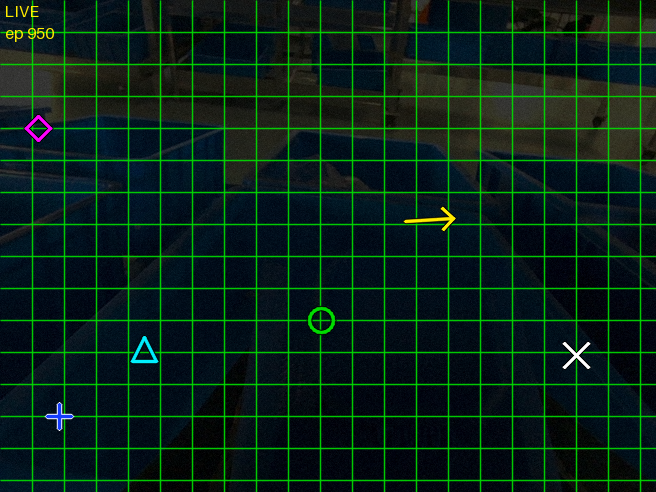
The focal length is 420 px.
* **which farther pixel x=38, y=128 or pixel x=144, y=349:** pixel x=38, y=128
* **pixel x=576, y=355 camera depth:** 27 cm
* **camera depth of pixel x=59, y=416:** 21 cm
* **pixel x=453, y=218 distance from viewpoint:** 53 cm
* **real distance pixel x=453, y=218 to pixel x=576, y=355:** 29 cm
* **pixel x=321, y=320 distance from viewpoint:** 7 cm
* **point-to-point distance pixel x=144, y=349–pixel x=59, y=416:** 9 cm
